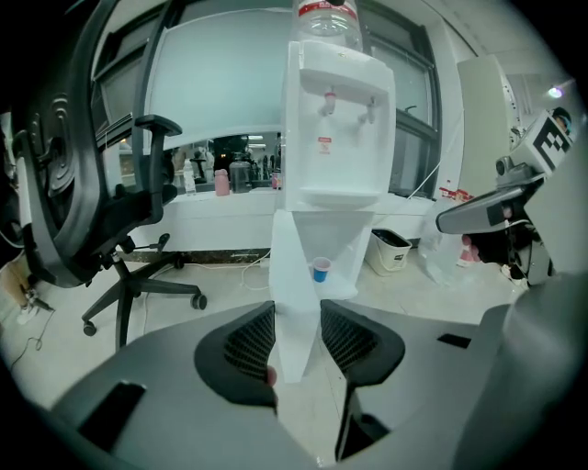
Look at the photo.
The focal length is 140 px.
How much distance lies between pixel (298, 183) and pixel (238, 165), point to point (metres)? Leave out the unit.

0.538

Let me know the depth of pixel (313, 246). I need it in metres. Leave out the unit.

0.524

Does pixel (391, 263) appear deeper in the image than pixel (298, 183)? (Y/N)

Y.

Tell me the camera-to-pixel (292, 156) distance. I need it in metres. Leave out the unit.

0.284

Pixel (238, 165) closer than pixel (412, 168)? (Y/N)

Y.

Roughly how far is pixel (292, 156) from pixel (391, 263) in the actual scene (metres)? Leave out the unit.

0.676

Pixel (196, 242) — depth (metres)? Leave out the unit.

0.663

